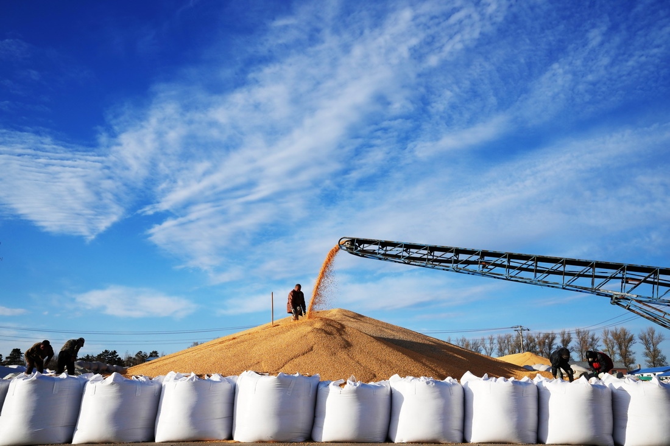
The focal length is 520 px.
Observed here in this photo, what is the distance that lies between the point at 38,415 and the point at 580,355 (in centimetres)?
4848

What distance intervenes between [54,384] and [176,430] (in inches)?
56.7

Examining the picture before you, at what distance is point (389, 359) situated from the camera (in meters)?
9.30

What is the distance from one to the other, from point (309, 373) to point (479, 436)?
3.13 metres

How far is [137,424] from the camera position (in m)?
5.72

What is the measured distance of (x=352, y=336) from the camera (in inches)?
410

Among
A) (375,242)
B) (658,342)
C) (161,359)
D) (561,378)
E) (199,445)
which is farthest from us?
(658,342)

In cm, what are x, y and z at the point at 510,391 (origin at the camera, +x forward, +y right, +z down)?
(593, 202, 194)

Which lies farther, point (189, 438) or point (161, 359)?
point (161, 359)

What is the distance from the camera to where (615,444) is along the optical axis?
6.07m

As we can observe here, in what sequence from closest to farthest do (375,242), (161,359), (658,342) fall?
(161,359) < (375,242) < (658,342)

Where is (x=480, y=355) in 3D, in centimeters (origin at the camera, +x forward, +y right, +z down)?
(1456, 411, 375)

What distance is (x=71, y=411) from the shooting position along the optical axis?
567cm

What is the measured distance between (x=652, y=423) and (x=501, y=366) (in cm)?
676

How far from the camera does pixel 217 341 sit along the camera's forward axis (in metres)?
13.5

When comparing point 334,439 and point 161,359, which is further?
point 161,359

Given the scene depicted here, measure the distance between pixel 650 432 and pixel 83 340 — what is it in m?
8.54

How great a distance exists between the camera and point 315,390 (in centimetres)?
600

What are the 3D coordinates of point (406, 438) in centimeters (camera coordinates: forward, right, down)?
(581, 81, 243)

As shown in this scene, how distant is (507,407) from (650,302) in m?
11.7

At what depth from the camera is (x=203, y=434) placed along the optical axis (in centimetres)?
573

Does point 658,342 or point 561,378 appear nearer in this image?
point 561,378

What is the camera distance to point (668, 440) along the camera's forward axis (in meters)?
5.88
